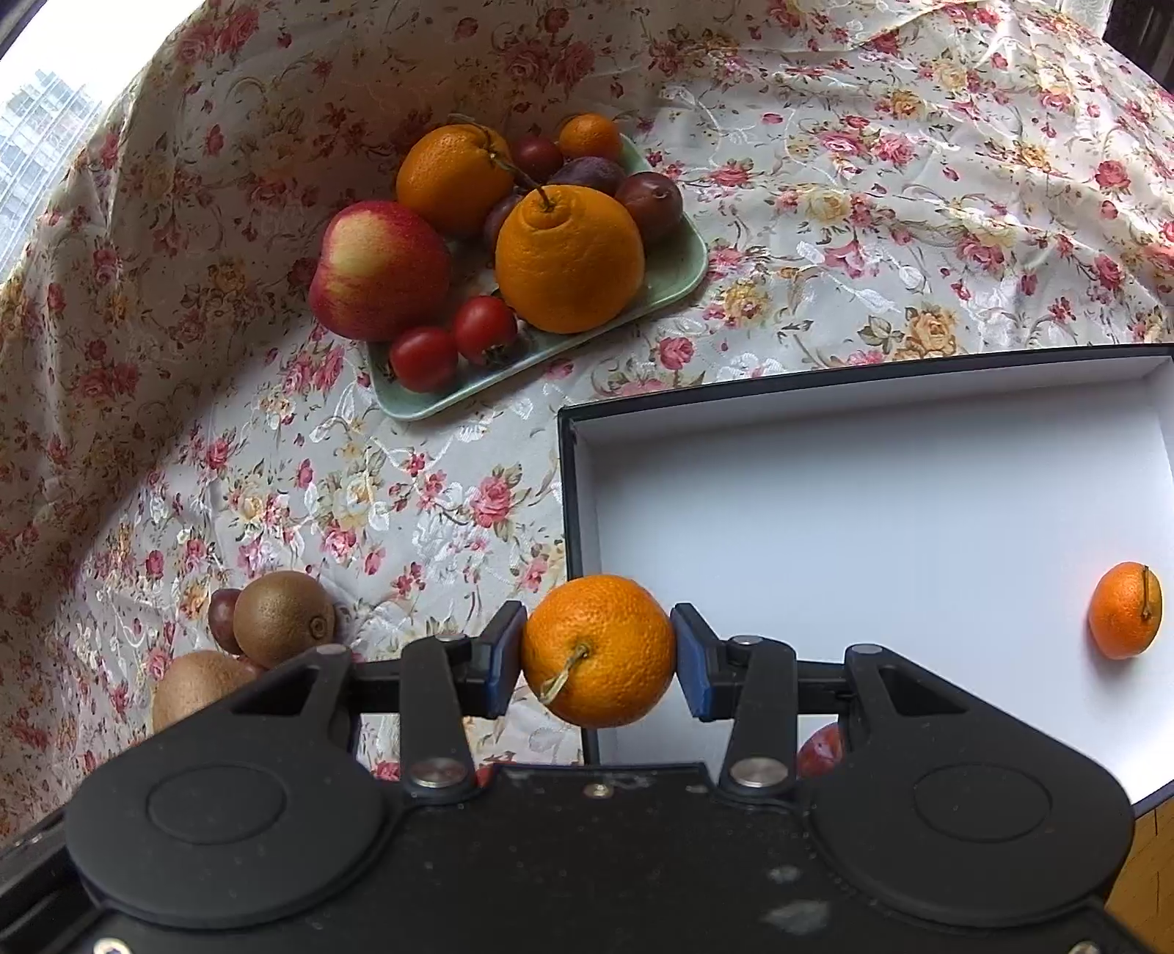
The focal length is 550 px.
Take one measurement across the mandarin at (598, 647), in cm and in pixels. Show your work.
True size ≈ 3.5 cm
Opposite edges: (590, 575), (607, 728)
Apparent size = √((607 − 590)² + (728 − 575)²) = 154 px
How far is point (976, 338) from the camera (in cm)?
21.1
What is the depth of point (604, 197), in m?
0.209
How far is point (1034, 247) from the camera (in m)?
0.200
